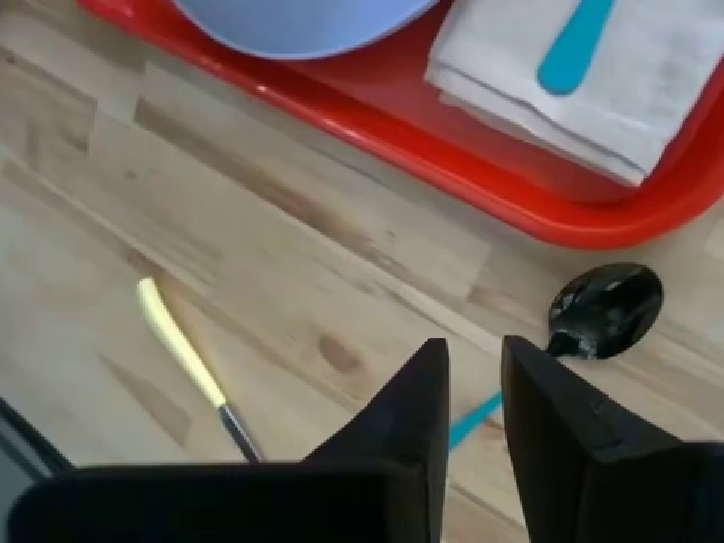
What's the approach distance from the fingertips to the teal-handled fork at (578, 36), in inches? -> 6.0 in
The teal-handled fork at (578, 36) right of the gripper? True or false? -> true
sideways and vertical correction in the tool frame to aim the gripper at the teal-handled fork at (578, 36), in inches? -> right: 2.4 in, up: 3.1 in
